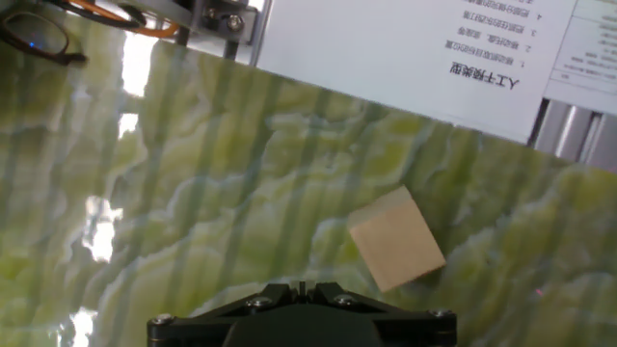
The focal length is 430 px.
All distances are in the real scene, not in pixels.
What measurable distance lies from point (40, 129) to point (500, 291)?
39.4cm

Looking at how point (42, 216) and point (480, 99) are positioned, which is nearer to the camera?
point (480, 99)

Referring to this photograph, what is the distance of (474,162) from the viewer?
333 mm

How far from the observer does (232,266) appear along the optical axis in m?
0.360

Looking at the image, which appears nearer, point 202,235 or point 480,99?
point 480,99

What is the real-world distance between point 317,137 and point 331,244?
0.087m

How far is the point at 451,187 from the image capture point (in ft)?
1.104

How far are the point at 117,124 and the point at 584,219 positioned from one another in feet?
1.222

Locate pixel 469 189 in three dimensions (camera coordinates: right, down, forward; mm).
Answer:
(122, 15, 335)

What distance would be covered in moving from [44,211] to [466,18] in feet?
1.219

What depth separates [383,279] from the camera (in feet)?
0.982

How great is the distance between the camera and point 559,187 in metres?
0.330

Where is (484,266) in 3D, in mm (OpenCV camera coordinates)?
(135, 76, 341)

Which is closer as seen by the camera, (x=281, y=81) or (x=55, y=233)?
(x=281, y=81)

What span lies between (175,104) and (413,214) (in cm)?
20.3

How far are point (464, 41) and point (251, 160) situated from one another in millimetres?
185

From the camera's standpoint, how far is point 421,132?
1.095 ft

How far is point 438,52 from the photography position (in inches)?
12.82

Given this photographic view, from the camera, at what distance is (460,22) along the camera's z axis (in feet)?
1.055

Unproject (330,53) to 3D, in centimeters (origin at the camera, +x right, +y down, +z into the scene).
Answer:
(1.4, -8.9, 33.3)

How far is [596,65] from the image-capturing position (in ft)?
1.040
